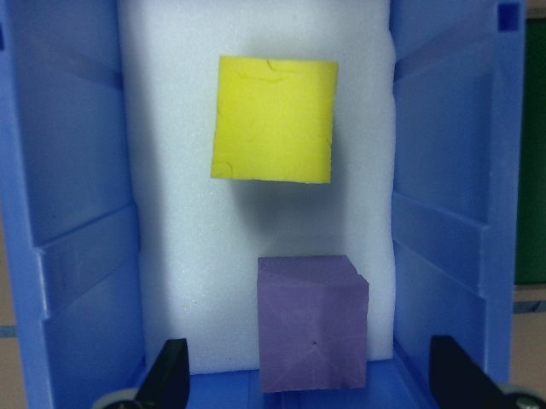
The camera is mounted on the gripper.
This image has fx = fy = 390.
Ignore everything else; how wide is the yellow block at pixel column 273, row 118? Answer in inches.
2 inches
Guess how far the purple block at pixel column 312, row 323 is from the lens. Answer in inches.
8 inches
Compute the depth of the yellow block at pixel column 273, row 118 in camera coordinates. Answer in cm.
19 centimeters
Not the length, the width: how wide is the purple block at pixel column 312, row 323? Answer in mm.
57 millimeters
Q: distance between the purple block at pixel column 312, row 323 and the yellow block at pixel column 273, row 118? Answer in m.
0.11 meters
